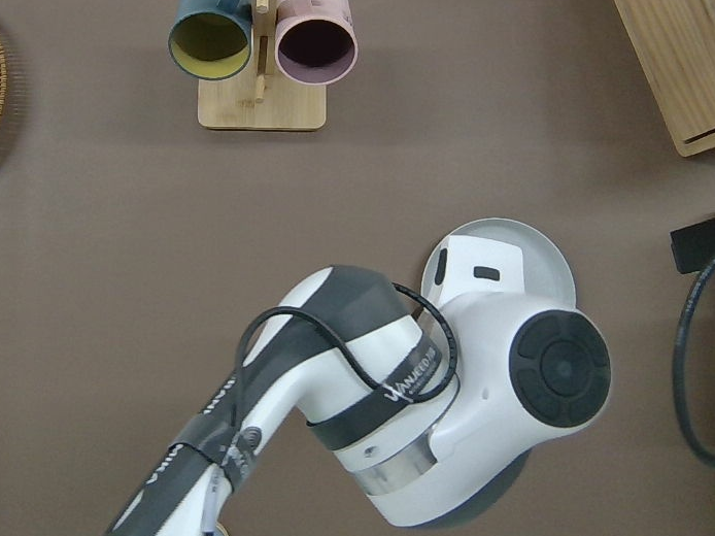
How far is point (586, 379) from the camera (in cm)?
41.4
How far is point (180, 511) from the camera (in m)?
0.377
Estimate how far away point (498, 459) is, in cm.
42.3
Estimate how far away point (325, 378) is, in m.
0.432
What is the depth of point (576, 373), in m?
0.413
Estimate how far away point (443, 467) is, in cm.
42.7
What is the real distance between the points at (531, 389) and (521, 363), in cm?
1.5
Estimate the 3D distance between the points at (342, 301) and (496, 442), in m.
0.121
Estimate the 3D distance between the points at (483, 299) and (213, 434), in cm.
20.3
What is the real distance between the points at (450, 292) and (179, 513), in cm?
27.3
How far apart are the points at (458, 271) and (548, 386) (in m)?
0.164
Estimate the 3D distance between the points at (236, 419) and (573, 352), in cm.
19.9
